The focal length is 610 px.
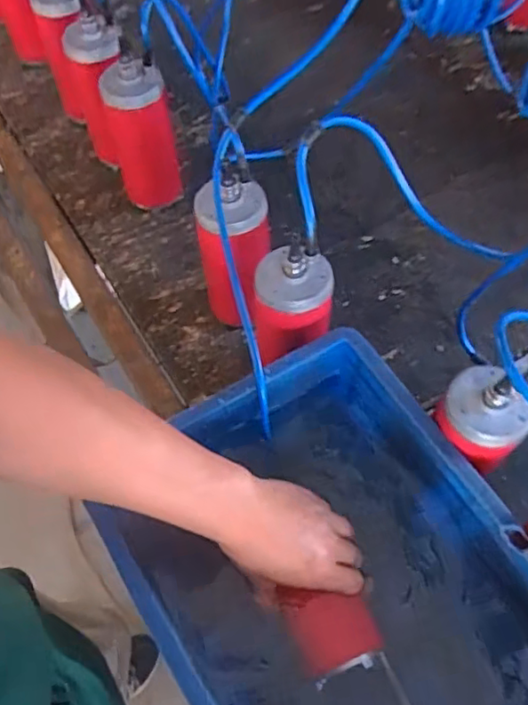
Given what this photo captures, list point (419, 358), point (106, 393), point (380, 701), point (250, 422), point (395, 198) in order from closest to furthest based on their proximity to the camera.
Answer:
point (106, 393)
point (380, 701)
point (250, 422)
point (419, 358)
point (395, 198)

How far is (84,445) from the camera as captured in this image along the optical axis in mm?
379

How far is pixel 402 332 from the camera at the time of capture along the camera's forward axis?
75.6 centimetres

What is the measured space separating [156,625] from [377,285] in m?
0.51

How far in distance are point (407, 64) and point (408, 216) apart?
308 millimetres

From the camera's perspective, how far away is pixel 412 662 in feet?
1.63

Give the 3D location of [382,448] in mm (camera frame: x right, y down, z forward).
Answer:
(110, 93, 560)

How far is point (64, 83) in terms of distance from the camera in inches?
35.95

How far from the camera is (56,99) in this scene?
37.32 inches

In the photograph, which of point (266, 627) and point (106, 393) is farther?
point (266, 627)

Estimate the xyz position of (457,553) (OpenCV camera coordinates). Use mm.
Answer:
(173, 182, 525)

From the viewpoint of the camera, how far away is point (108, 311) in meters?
0.80

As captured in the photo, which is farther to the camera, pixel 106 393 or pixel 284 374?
pixel 284 374

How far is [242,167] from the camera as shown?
63.5 centimetres

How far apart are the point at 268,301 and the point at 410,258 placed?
316 mm

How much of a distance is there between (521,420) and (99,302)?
21.24 inches

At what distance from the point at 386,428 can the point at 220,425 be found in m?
0.16

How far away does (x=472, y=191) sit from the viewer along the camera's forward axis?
87.9 centimetres

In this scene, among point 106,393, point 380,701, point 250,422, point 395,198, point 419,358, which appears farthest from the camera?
point 395,198

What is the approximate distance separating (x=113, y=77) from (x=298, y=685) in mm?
677

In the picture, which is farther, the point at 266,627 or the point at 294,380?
the point at 294,380

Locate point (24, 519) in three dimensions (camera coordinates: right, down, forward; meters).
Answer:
(-0.539, 0.380, 1.312)

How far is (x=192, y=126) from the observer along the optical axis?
3.106 feet
